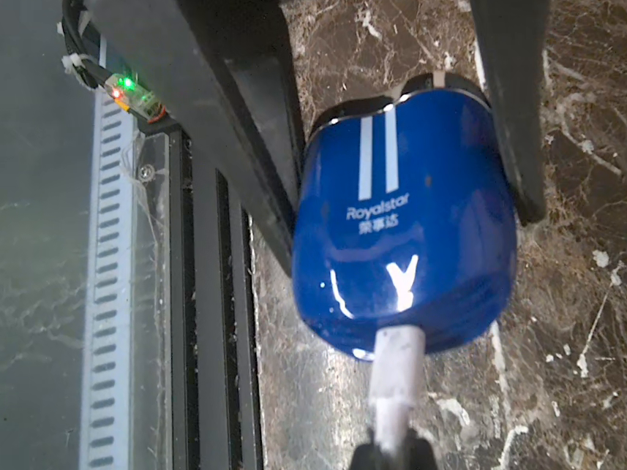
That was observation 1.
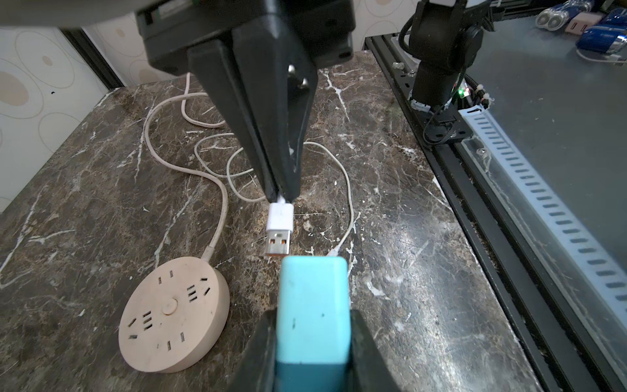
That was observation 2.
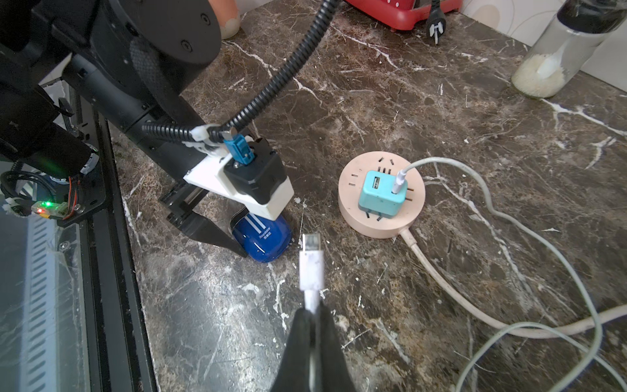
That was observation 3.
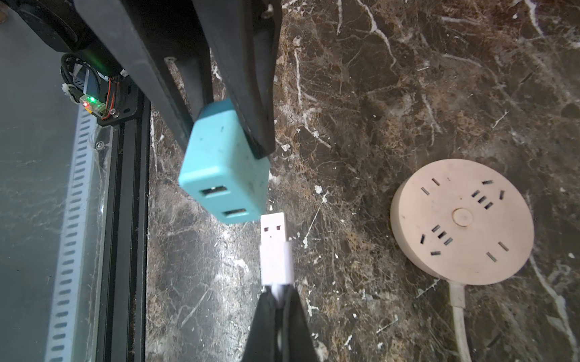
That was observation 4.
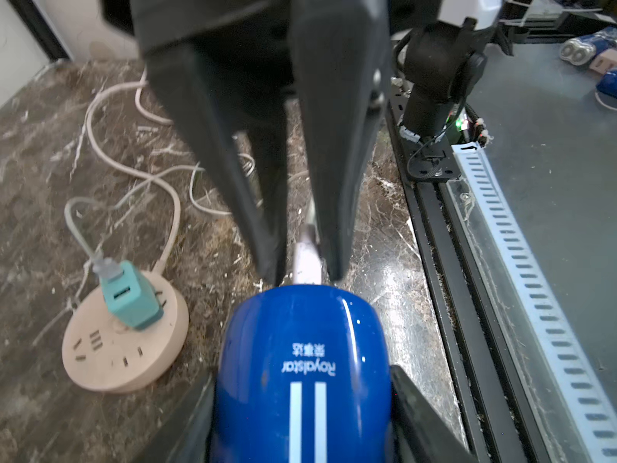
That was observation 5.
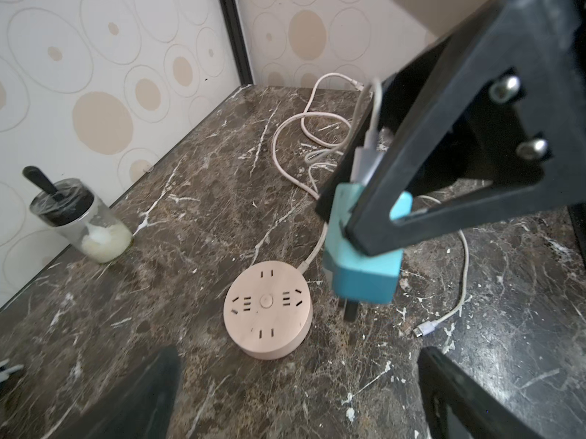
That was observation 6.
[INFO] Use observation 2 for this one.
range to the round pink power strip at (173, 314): 22.0 cm
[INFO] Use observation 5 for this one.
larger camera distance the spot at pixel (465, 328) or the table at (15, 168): The table at (15, 168)
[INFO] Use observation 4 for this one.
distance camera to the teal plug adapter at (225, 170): 8.5 cm
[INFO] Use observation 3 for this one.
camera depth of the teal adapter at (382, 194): 20.8 cm
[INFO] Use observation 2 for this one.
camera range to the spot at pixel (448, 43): 29.3 cm
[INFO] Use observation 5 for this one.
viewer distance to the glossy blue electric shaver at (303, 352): 7.4 cm
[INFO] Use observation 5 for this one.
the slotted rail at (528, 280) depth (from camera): 29.2 cm
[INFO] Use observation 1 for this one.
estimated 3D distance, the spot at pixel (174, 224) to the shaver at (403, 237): 30.3 cm
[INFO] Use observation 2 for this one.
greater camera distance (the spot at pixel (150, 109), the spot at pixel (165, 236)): The spot at pixel (150, 109)
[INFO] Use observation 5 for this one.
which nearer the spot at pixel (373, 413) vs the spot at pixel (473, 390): The spot at pixel (373, 413)
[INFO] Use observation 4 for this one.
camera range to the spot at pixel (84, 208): 29.8 cm
